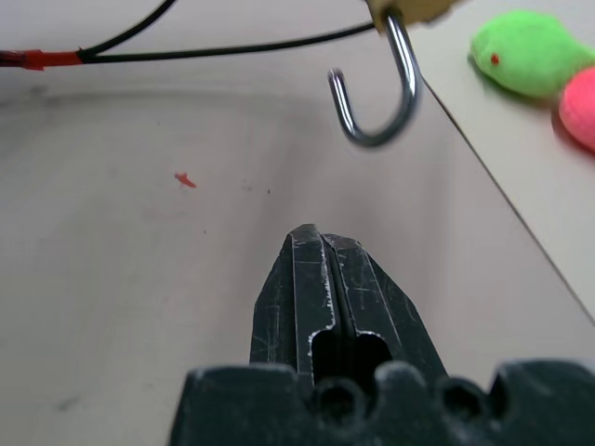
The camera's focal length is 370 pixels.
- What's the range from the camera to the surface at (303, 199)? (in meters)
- Approximately 0.227 meters.
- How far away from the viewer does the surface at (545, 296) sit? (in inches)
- Maybe 8.4 inches.
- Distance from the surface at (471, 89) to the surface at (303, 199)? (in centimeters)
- I'd say 21.4 centimeters.
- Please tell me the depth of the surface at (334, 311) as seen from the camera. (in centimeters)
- About 6.4 centimeters.
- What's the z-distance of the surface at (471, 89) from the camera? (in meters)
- I'd estimate 0.330 meters.
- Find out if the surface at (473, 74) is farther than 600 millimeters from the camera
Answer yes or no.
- no
